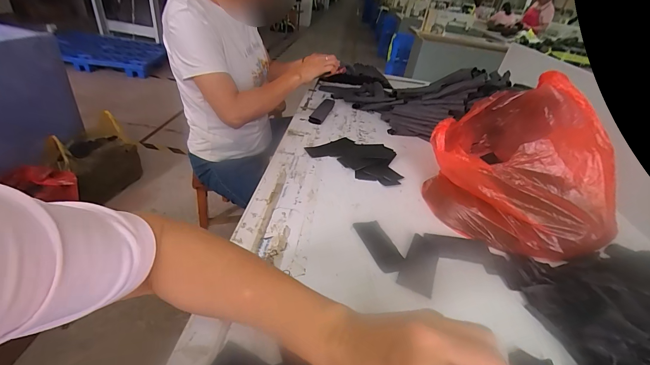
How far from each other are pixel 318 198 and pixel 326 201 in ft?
0.064

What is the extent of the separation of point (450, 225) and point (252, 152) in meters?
0.717

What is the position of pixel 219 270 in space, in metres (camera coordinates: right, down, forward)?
(-0.089, 0.074, 0.251)

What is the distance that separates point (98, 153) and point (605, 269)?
2.037 metres

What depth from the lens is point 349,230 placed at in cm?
55.3

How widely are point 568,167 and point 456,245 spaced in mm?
228

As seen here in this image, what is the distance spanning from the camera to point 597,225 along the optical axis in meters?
0.500

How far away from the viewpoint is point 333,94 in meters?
1.155

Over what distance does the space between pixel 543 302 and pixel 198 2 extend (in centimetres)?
98.6

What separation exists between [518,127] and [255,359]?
83.0cm

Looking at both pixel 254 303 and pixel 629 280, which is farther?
pixel 629 280

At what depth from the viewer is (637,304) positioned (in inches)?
17.03

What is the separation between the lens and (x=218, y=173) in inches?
39.47

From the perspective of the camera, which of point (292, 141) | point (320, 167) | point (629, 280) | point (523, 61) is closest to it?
point (629, 280)

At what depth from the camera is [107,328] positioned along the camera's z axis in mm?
1087

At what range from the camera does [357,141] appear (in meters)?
0.860

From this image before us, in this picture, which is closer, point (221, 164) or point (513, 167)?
point (513, 167)

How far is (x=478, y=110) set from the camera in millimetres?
756

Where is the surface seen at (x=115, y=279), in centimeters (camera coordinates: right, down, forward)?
(-15.1, 7.0, 21.5)

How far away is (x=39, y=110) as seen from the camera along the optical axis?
138.1cm

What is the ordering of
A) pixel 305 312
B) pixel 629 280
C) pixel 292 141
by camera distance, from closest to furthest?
1. pixel 305 312
2. pixel 629 280
3. pixel 292 141

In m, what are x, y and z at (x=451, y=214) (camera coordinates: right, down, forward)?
(0.257, 0.065, 0.606)

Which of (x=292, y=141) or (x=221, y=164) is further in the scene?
(x=221, y=164)
